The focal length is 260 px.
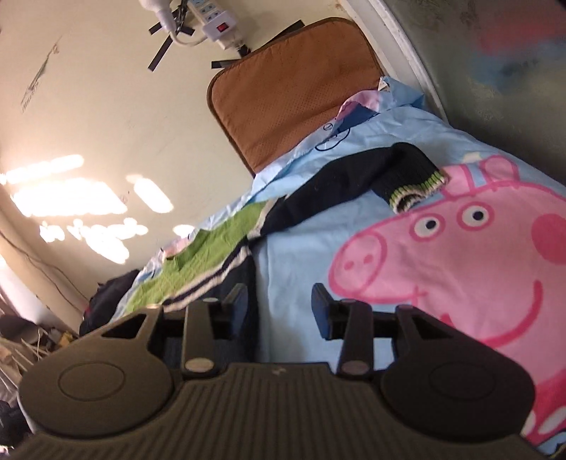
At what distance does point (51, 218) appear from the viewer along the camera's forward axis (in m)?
0.655

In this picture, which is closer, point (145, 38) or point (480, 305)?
point (480, 305)

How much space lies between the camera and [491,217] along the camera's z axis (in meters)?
0.155

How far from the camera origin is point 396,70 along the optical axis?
441 mm

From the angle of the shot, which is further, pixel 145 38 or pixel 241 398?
pixel 145 38

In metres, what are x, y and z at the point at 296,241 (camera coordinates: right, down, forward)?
(0.024, 0.017, 0.313)

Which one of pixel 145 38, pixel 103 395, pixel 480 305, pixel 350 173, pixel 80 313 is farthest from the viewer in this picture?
pixel 80 313

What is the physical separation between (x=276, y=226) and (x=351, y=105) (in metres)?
0.286

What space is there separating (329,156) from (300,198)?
0.432ft

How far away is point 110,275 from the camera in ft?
2.558

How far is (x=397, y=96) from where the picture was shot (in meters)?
0.402

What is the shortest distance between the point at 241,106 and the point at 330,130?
0.625 ft

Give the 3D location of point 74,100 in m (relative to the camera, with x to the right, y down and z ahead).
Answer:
(-0.535, -0.337, 0.479)

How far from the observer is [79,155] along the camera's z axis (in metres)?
0.560

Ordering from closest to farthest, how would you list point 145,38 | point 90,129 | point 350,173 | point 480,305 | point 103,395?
point 103,395, point 480,305, point 350,173, point 145,38, point 90,129

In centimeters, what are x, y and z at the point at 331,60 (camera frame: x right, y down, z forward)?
(11.6, -34.9, 45.9)

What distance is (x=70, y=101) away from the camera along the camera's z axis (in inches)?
18.85

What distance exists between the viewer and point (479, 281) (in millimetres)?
135

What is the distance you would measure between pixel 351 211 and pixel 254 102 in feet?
1.152

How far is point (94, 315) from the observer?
55.6 cm

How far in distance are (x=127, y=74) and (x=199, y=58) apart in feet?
0.611

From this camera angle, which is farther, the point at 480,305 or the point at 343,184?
the point at 343,184

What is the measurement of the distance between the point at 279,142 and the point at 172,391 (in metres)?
0.549
